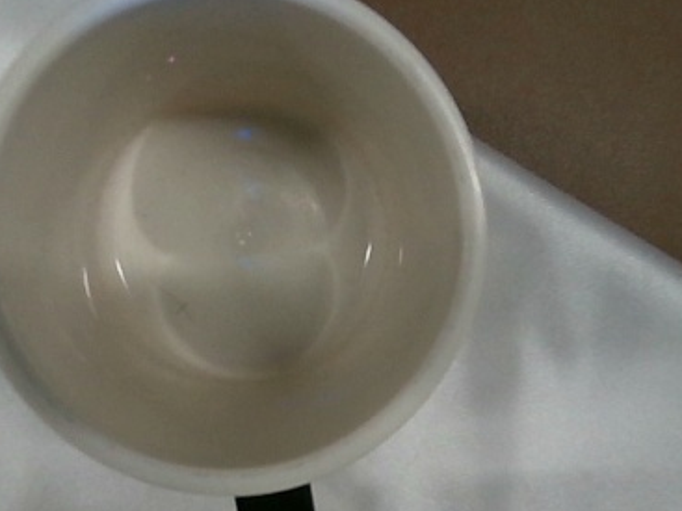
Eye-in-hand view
When you look at this photo, can you tell me which of the two, the surface at (x=36, y=56) or the surface at (x=521, y=454), is positioned farther away from the camera that took it?
A. the surface at (x=36, y=56)
B. the surface at (x=521, y=454)
Answer: B.
i need the depth for the surface at (x=363, y=52)
A. 0.060 m
B. 0.035 m
C. 0.183 m
D. 0.105 m
Answer: C.
Measure the surface at (x=363, y=52) to the surface at (x=307, y=90), straight line. Measure in m.
Answer: 0.017 m
what is distance of the surface at (x=569, y=413) to the camera
A. 0.046 m
B. 0.457 m
C. 0.099 m
D. 0.213 m
Answer: D.
